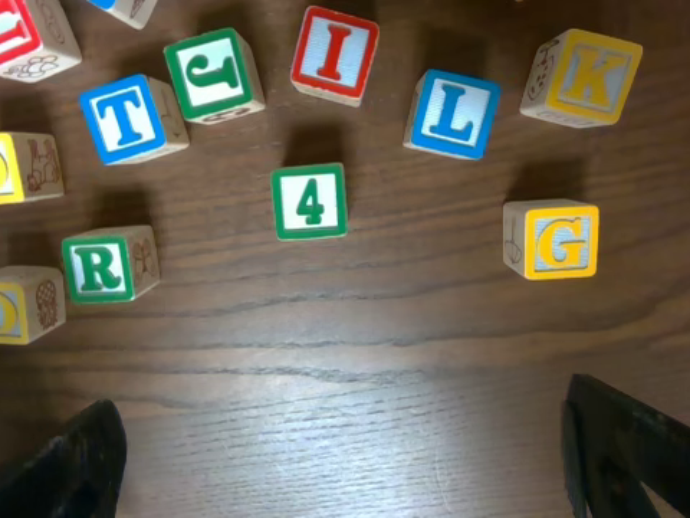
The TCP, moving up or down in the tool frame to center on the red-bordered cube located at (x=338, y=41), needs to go 7.2 cm up.
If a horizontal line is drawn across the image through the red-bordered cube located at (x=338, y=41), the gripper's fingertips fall below it.
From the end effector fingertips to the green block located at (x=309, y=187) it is 11.8 cm.
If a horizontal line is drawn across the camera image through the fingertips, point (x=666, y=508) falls below it.
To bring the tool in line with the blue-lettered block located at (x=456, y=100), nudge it right.
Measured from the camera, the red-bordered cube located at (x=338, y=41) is 18.1 cm away.
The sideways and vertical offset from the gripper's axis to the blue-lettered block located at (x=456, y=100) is 4.9 cm right and 5.1 cm up.
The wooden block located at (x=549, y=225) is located 14.2 cm from the end effector's fingertips.
